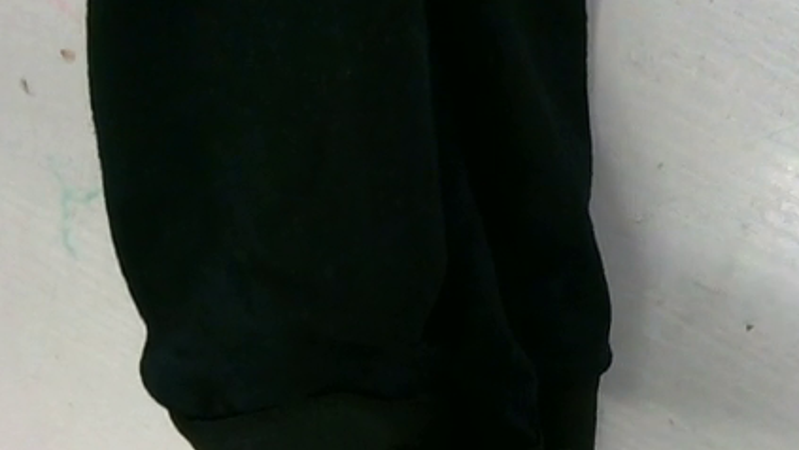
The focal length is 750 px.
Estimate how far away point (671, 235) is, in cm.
13.4
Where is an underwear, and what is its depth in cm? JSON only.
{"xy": [337, 103], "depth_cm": 11.5}
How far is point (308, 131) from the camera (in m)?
0.119
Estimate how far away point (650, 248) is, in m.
0.136
